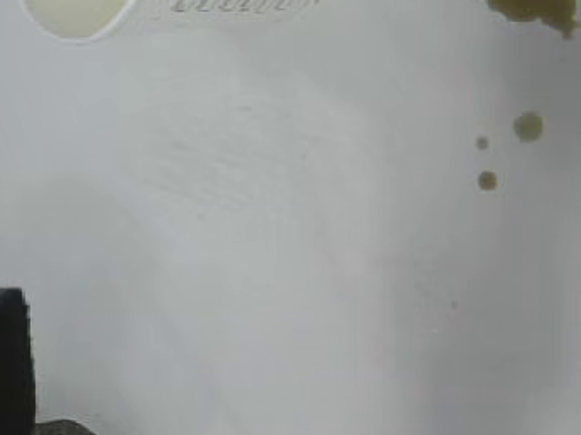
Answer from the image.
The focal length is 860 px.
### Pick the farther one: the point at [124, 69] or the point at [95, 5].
The point at [124, 69]

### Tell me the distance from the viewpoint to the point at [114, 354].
About 47.7 centimeters

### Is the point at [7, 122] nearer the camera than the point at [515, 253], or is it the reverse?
The point at [515, 253]

